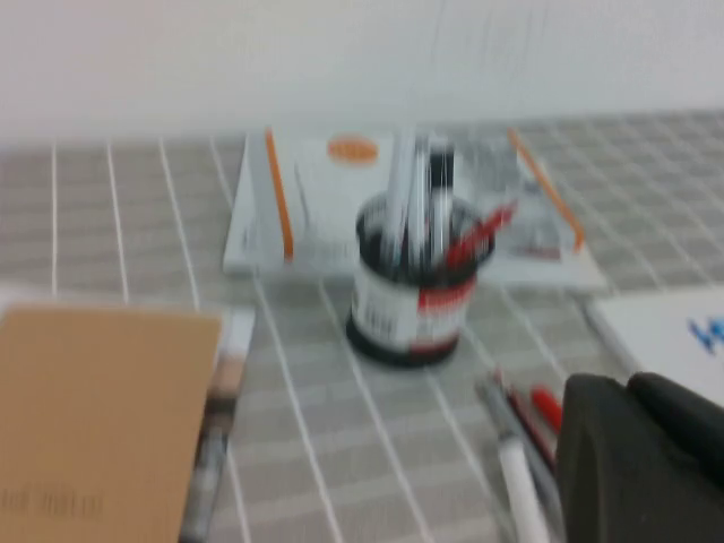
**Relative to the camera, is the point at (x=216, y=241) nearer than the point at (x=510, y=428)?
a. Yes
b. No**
b.

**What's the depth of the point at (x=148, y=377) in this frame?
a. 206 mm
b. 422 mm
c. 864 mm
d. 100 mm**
b.

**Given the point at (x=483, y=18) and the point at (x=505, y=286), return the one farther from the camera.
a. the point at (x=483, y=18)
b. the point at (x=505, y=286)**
a.

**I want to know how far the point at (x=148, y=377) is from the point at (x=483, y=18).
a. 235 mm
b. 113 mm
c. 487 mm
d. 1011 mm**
c.

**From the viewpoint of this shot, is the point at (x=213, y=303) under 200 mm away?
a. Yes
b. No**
b.

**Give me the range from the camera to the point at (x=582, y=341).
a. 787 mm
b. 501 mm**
b.

